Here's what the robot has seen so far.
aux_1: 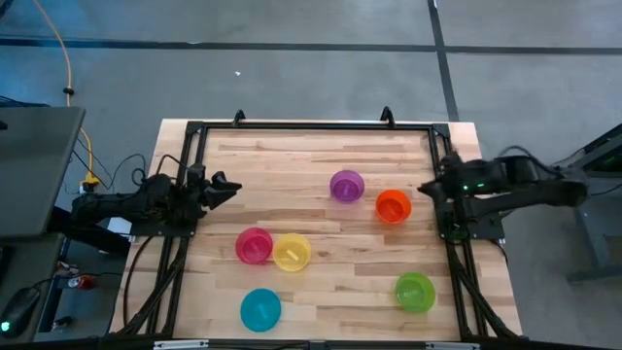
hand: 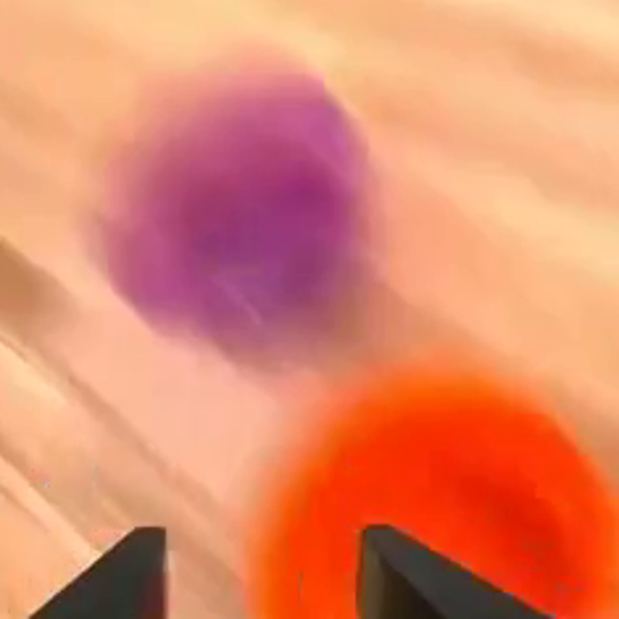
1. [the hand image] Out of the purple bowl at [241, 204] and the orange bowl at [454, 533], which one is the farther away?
purple bowl
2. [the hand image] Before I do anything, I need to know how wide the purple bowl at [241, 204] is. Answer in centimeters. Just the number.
12.5
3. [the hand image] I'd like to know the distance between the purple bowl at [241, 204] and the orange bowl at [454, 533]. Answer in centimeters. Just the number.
18.4
